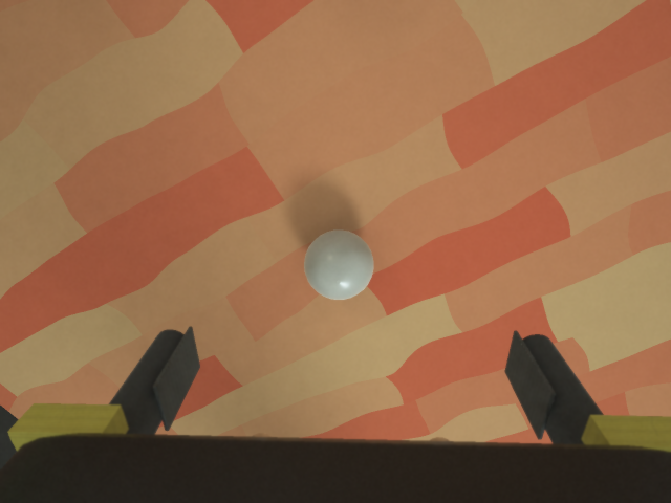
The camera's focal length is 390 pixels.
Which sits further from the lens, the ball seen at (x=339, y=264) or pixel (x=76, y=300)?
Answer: Pixel (x=76, y=300) is farther.
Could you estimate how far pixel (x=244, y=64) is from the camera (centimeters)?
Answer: About 20.1 cm.
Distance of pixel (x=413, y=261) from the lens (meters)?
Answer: It's roughly 0.246 m from the lens.
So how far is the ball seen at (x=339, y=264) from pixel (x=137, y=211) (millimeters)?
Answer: Roughly 128 mm in a straight line.
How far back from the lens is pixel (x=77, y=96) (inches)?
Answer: Close to 8.2 in.
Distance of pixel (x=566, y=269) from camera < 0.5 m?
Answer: yes
